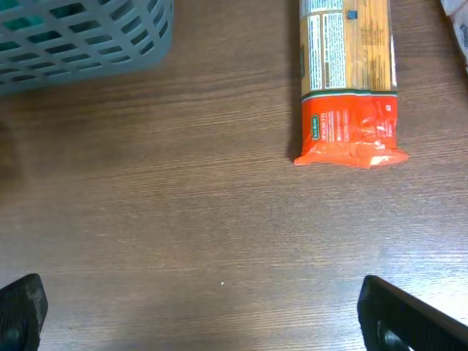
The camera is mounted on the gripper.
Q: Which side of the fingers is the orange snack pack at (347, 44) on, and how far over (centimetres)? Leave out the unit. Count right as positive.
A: 13.5
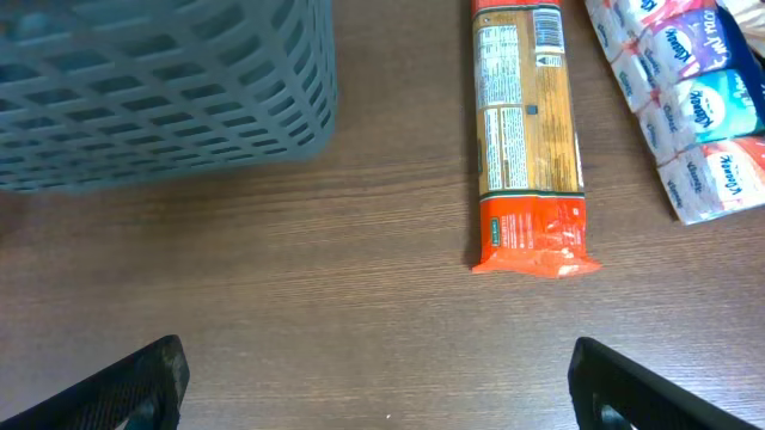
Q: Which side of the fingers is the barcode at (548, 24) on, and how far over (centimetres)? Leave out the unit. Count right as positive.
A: 15.5
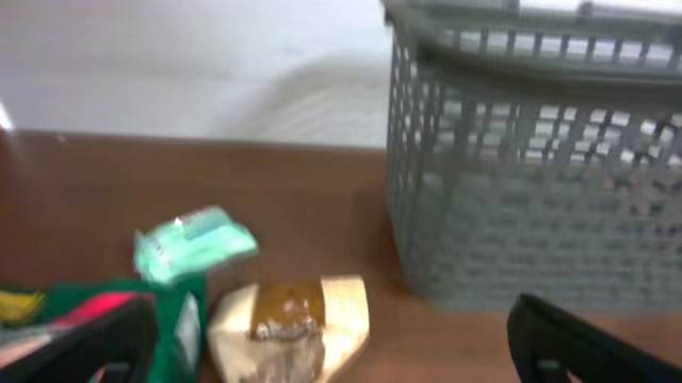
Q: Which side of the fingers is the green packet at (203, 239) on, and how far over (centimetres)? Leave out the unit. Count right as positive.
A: -15.6
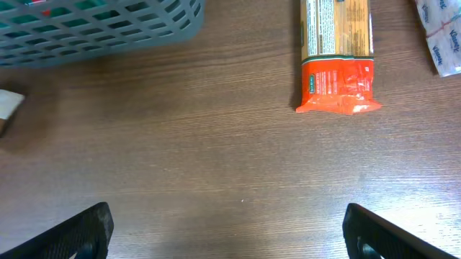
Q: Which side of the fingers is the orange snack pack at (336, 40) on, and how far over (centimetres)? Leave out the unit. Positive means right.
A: 13.2
